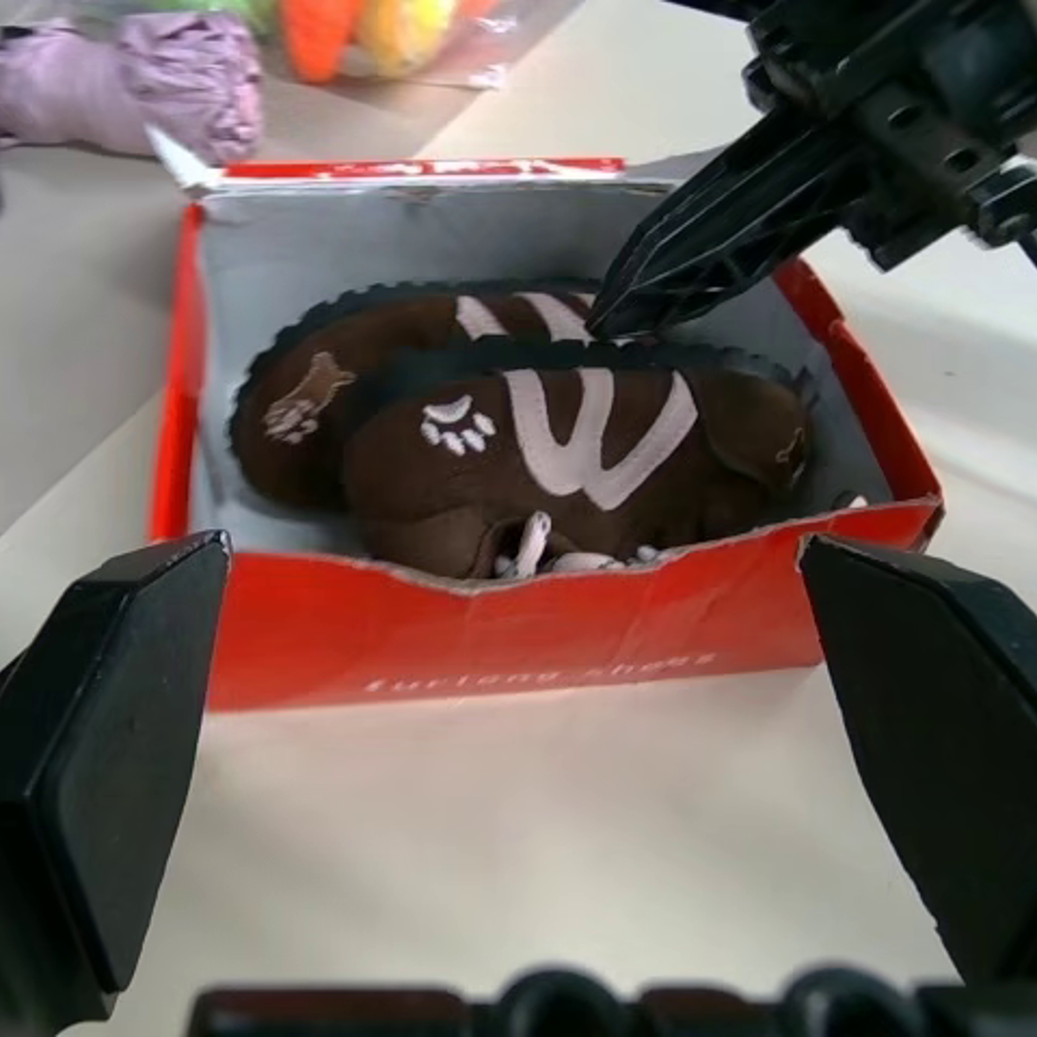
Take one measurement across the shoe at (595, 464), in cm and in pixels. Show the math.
Actual span ≈ 13.5 cm
Endpoints: (345, 487), (808, 446)
Apparent span = sqrt((808 - 345)^2 + (487 - 446)^2) = 465 px
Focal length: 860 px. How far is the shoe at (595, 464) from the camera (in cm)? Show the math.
Distance = focal length * actual span / apparent span = 860 * 13.5 / 465 = 25.0 cm
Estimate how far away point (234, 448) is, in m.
0.275
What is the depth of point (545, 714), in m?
0.258
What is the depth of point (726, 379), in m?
0.233
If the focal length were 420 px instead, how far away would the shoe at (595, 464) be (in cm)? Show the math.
Distance = focal length * actual span / apparent span = 420 * 13.5 / 465 = 12.2 cm
